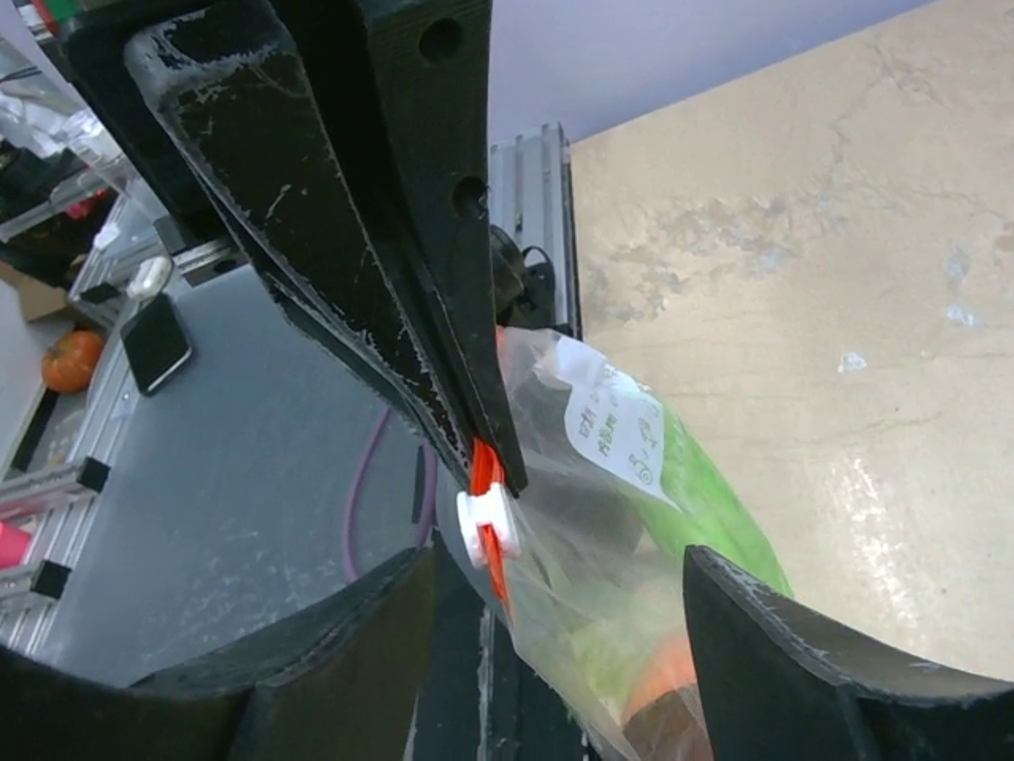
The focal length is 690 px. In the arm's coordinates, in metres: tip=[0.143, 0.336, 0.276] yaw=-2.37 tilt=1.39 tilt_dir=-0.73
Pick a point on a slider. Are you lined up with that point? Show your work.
Slider: at (482, 527)
Going straight down, the gripper lands at: (760, 751)
Gap right in the picture ≈ -0.015 m
Gap up in the picture ≈ 0.009 m
Picture right, in the arm's axes = (cos(yaw), sin(yaw)) = (cos(-2.37), sin(-2.37)) = (-0.717, -0.697)
Picture up, in the arm's axes = (-sin(yaw), cos(yaw)) = (0.697, -0.717)
Move = gap right × picture right + gap up × picture up = -0.015 × (-0.717, -0.697) + 0.009 × (0.697, -0.717) = (0.017, 0.004) m
New position = tip + move = (0.143, 0.336) + (0.017, 0.004) = (0.160, 0.340) m
Length of the move = √(0.017² + 0.004²) = 0.017 m
Lined up (within 0.02 m)? 0.017 < 0.02, so yes
